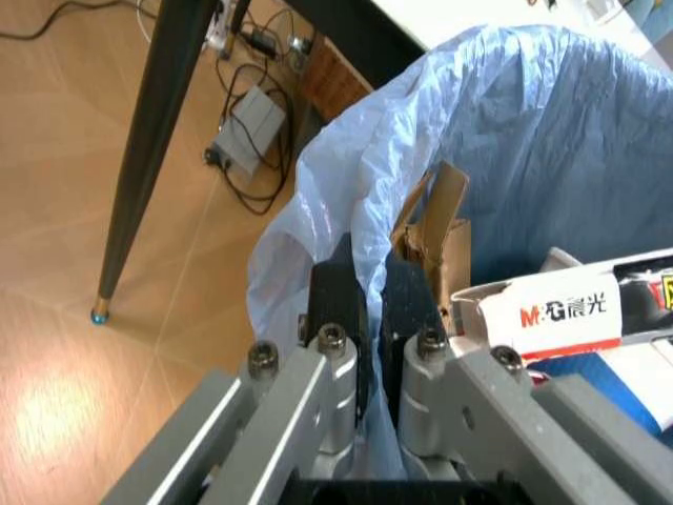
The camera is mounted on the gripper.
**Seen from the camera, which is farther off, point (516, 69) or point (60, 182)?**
Point (60, 182)

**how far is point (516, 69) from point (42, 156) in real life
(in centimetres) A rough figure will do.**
About 100 centimetres

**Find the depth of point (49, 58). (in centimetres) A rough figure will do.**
About 86 centimetres

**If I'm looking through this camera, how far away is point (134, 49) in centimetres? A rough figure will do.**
About 100 centimetres

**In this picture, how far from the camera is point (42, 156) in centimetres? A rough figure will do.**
About 79 centimetres

